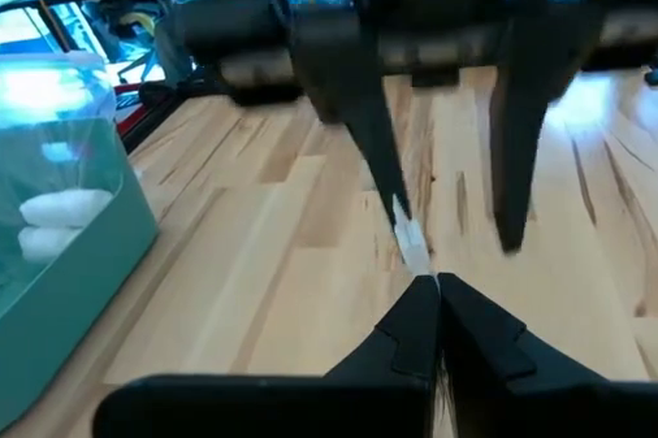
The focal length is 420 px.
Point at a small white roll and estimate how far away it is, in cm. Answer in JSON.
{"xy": [70, 208], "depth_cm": 38.9}
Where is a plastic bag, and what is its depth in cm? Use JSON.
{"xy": [40, 138], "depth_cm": 38.4}
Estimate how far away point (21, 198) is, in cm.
39.3
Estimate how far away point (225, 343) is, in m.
0.320
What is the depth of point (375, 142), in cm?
15.0
